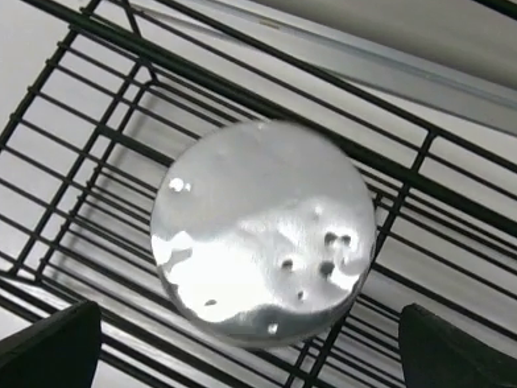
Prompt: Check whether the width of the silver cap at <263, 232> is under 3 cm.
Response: no

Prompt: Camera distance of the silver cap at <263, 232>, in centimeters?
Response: about 12.8 cm

